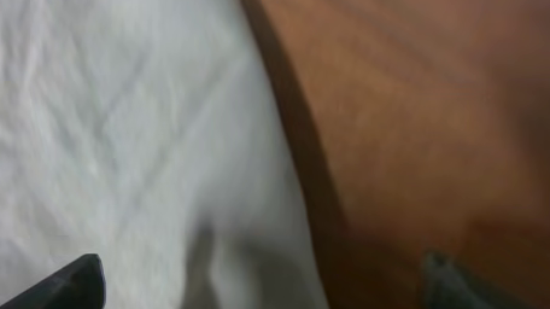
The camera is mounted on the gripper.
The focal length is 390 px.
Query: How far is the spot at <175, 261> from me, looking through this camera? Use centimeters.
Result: ~14.8 cm
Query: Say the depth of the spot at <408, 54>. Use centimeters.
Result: ~16.4 cm
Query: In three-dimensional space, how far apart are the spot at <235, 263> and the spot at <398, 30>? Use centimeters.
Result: ~11.7 cm
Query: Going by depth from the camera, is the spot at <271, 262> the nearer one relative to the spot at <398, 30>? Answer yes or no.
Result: yes
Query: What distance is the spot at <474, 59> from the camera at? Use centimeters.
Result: ~16.0 cm
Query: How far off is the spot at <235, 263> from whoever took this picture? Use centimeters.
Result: ~14.6 cm
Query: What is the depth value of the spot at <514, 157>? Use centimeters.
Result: ~14.6 cm
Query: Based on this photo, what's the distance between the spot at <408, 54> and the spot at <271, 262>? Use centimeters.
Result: ~10.1 cm
